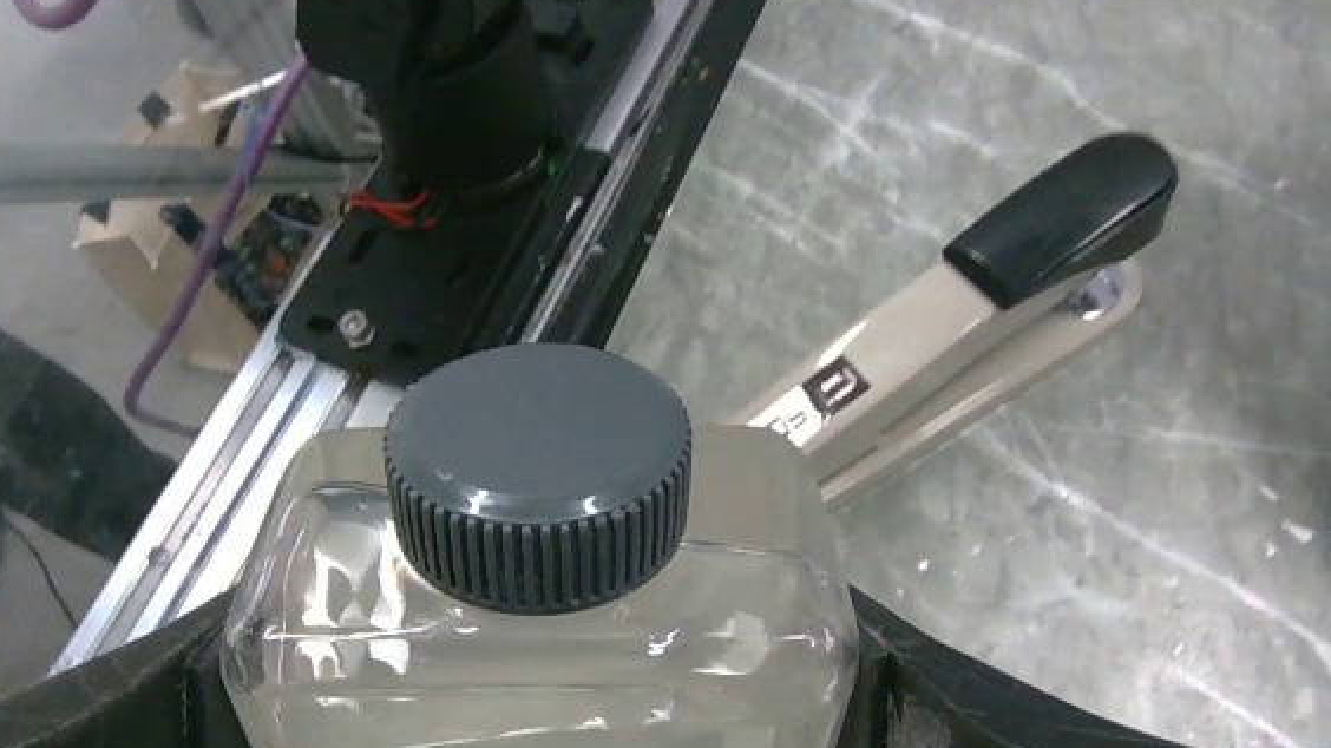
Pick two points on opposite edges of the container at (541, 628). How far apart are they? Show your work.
Actual span ~ 6.6 cm
Opposite edges: (232, 693), (848, 693)
Span in the image = 848 - 232 = 616 px
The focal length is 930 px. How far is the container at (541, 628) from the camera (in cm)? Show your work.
Distance from the camera = focal length * actual span / span in the image = 930 * 6.6 / 616 = 10.0 cm
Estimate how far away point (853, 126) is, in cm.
34.2
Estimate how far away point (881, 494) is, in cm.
27.9
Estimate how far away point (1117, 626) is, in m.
0.252
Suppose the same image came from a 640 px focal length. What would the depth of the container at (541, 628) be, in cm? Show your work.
Distance from the camera = focal length * actual span / span in the image = 640 * 6.6 / 616 = 6.9 cm
